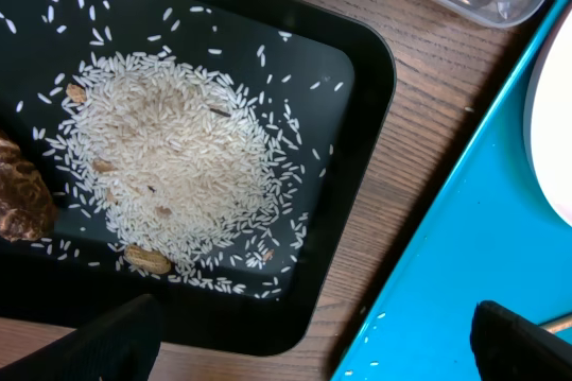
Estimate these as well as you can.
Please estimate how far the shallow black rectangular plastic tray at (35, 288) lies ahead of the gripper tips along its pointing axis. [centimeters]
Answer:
8.2
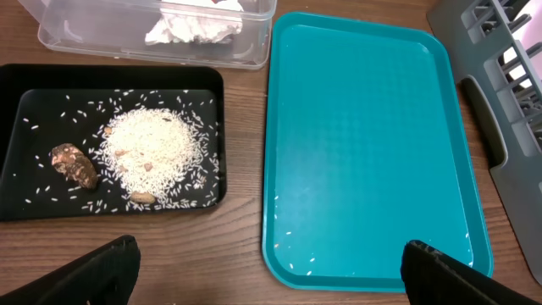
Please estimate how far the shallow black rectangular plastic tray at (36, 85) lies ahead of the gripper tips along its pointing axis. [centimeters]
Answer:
27.7
